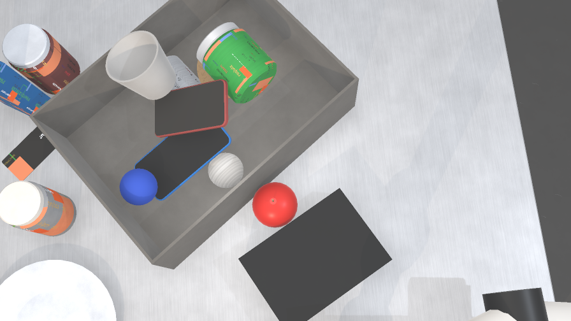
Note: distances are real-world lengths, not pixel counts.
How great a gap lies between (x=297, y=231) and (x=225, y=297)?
16.0cm

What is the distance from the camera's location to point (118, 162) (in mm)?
963

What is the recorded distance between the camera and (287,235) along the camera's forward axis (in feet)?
2.840

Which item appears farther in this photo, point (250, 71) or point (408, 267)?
point (408, 267)

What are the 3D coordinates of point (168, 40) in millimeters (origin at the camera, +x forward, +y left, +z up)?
(978, 199, 205)

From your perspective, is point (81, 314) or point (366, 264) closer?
point (366, 264)

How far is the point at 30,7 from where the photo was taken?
1050 millimetres

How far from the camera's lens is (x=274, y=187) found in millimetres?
877

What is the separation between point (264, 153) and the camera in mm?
950

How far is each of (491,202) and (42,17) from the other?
846 millimetres

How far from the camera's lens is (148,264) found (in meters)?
0.921

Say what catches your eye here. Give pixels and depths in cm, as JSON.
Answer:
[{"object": "cup", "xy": [136, 61], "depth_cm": 90.5}, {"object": "ball", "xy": [225, 170], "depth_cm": 89.0}, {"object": "phone", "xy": [192, 109], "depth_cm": 87.0}, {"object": "jar", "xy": [36, 208], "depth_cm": 82.5}]

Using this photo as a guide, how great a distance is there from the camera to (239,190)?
841mm

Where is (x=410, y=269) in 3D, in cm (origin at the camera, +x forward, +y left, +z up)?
(89.2, -19.4, -17.0)

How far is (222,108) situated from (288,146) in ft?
0.364

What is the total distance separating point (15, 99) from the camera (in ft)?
2.893

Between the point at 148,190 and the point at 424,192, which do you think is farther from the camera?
the point at 424,192

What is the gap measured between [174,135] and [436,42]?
0.469m
